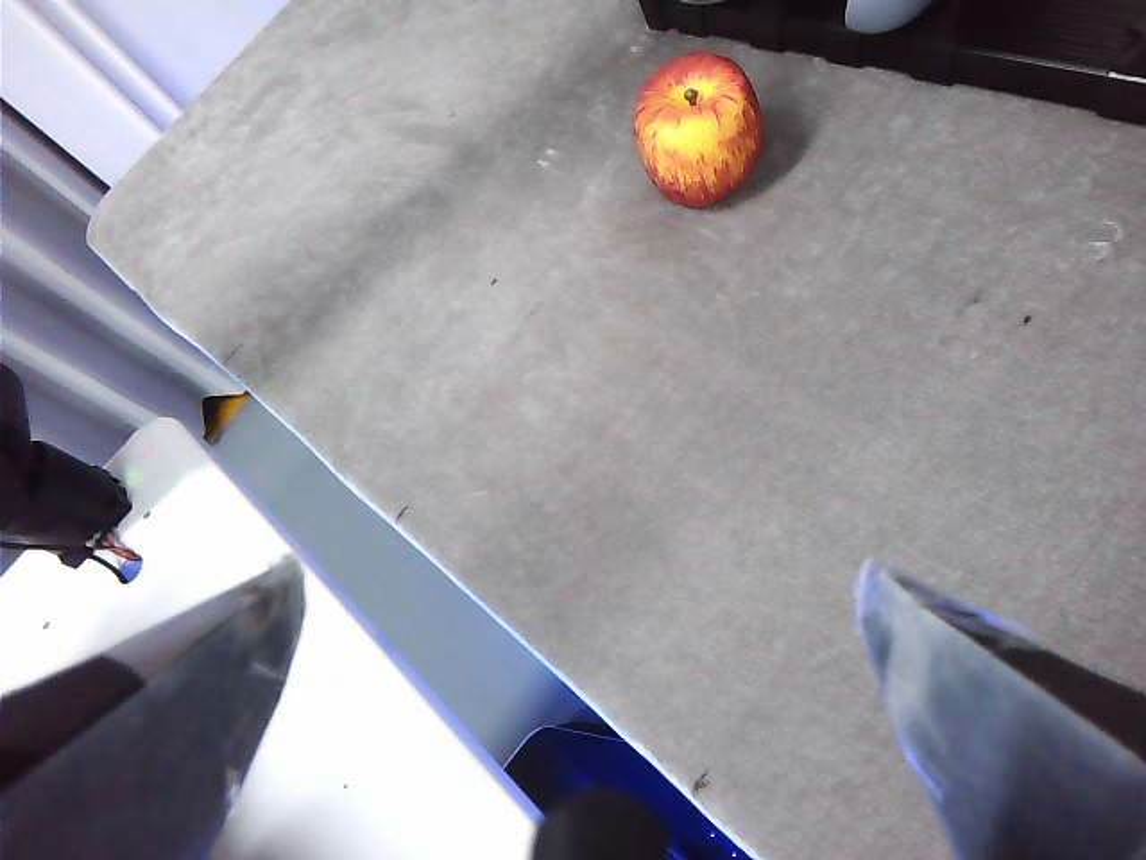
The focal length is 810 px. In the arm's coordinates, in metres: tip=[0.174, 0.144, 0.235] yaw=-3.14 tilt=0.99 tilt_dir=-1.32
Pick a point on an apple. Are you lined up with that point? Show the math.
Apple: at (699, 120)
Spot straight below the gripper: (781, 796)
Gap right in the image ≈ 0.005 m (as if seen from straight overhead; perspective puts the point's pixel left of the landing spot)
Gap up in the image ≈ 0.307 m
Image right, in the arm's axes = (cos(yaw), sin(yaw)) = (cos(-3.14), sin(-3.14)) = (-1.000, -0.002)
Image up, in the arm's axes = (-sin(yaw), cos(yaw)) = (0.002, -1.000)
Move = gap right · image right + gap up · image up = 0.005 · (-1.000, -0.002) + 0.307 · (0.002, -1.000) = (-0.004, -0.307) m
Target = tip + move = (0.174, 0.144) + (-0.004, -0.307) = (0.170, -0.163) m
Distance to move = √((-0.004)² + (-0.307)²) = 0.307 m
Lined up (within 0.02 m)? 0.307 ≥ 0.02, so no
